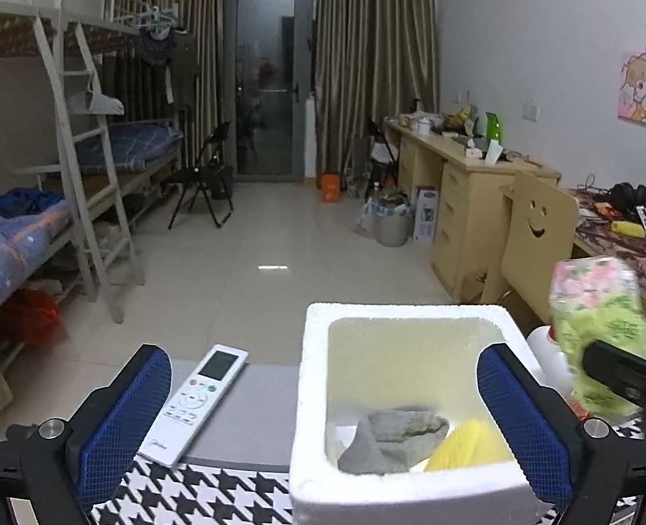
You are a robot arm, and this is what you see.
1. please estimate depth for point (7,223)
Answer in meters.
about 1.183 meters
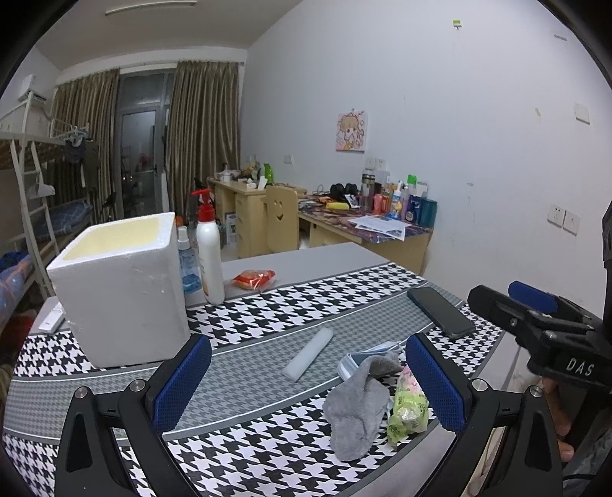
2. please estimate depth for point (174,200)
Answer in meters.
about 3.127 meters
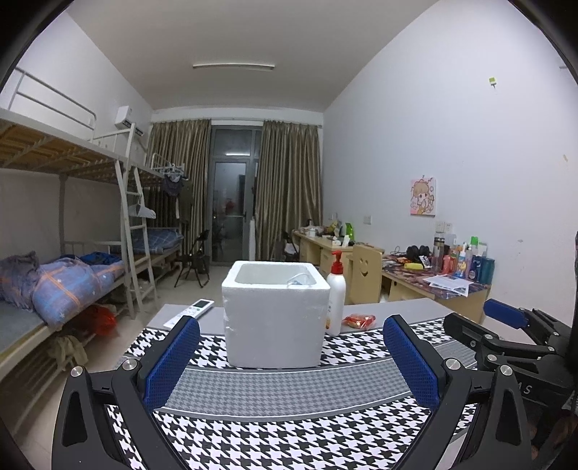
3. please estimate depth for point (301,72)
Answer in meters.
about 2.453 meters
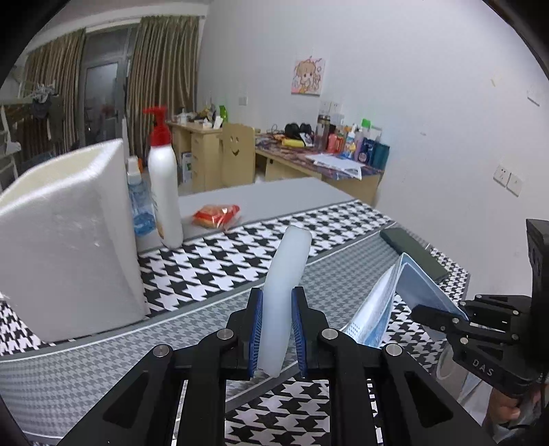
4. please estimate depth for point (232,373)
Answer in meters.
about 0.064 meters
